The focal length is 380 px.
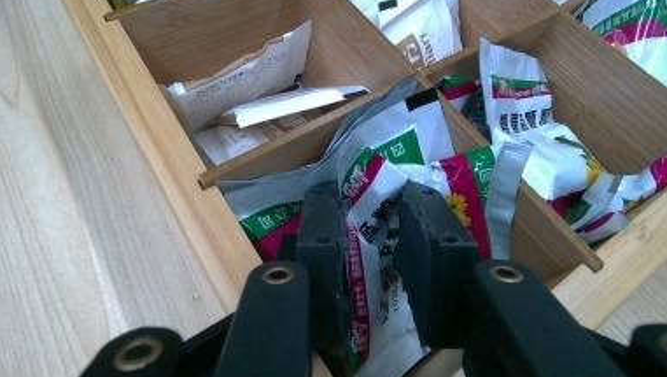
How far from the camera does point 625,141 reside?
137mm

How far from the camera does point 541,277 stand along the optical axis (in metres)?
0.10

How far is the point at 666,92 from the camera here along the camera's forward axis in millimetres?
122

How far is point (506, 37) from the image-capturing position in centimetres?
12.7

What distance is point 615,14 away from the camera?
151 millimetres

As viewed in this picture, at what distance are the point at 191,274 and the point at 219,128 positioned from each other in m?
0.06

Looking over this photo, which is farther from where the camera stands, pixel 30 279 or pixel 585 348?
pixel 30 279

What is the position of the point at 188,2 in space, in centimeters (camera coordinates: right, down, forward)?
(-4.9, -6.3, 12.9)

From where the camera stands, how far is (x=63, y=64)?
0.673 feet

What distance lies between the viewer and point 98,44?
0.12m

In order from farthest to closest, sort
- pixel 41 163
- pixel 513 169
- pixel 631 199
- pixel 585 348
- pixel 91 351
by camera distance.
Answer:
pixel 41 163 > pixel 91 351 > pixel 631 199 > pixel 513 169 > pixel 585 348

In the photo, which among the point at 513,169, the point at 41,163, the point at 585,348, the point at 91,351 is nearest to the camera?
the point at 585,348

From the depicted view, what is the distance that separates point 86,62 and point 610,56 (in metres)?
0.24

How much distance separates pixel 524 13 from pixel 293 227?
5.11 inches

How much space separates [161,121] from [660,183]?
0.14 m

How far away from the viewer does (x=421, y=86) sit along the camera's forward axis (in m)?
0.11

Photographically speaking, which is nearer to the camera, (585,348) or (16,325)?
(585,348)

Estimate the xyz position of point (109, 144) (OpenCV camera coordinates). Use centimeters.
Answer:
(-10.8, -2.1, 18.3)

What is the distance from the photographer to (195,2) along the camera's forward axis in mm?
130

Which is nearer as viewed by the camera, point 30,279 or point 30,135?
point 30,279

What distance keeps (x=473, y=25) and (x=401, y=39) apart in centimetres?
4.5

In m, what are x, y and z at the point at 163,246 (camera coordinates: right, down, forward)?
(-0.072, 0.025, 0.162)
